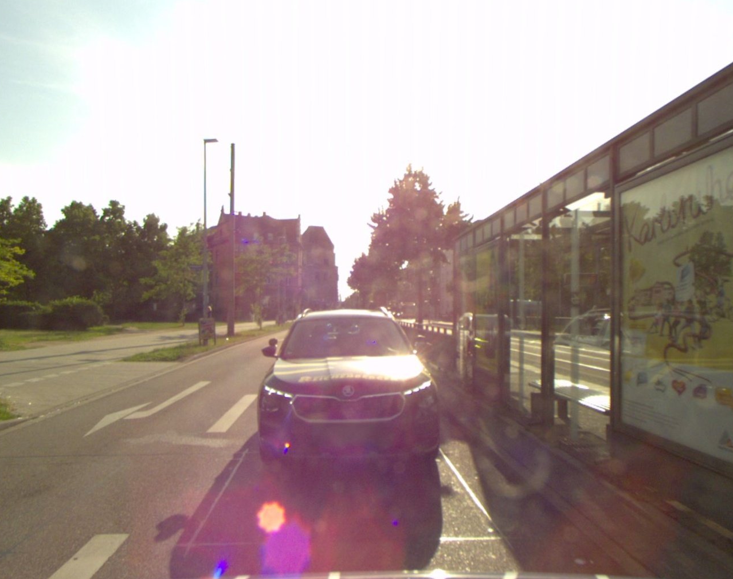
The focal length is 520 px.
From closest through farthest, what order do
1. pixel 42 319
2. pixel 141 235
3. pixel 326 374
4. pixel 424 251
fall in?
pixel 326 374 < pixel 424 251 < pixel 42 319 < pixel 141 235

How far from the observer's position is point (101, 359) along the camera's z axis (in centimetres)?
1556

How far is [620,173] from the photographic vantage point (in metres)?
3.96

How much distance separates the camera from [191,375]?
1318 centimetres

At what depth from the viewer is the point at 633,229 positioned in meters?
3.82

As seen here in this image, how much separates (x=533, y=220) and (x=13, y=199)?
5852 centimetres

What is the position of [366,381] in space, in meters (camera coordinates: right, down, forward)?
(-0.01, 0.87, 4.87)

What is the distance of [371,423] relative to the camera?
434cm

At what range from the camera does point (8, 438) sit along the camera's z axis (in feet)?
22.1

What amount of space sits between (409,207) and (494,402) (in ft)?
34.8

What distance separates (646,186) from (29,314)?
3978 centimetres

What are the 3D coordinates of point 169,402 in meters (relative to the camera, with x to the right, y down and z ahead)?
(-3.67, 2.12, 9.38)

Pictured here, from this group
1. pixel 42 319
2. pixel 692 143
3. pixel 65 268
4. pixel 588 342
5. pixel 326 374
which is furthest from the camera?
pixel 65 268

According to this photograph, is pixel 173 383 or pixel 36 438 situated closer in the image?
pixel 36 438

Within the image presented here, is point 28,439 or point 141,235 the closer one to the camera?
point 28,439

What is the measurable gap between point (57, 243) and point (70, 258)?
2812mm

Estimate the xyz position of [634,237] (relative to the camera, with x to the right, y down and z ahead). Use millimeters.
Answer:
(1855, -353, 3791)

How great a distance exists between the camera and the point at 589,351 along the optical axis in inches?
874

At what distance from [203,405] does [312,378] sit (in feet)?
16.4

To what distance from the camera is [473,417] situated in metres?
7.29

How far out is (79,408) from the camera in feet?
29.4

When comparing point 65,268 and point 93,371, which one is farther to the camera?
point 65,268

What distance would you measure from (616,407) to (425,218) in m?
12.8
